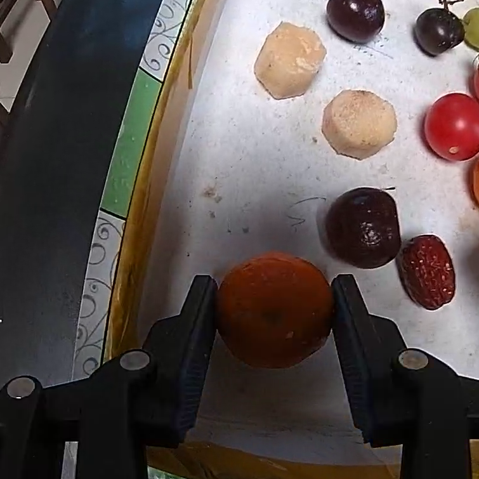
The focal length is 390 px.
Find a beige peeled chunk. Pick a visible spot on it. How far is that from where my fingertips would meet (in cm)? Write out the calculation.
Where the fingertips would meet: pixel (271, 286), depth ≈ 13.1 cm
Beige peeled chunk: pixel (290, 59), depth ≈ 15.2 cm
Ahead = object depth - fingertip depth = 15.2 - 13.1 = 2.1 cm
Right of the fingertips ≈ 0.7 cm
Down from the fingertips ≈ -8.5 cm
Straight-line distance = sqrt(ahead^2 + right^2 + down^2) = sqrt(2.1^2 + 0.7^2 + (-8.5)^2) = 8.8 cm
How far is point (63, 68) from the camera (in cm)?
16.9
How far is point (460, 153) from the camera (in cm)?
15.8
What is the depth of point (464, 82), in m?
0.194
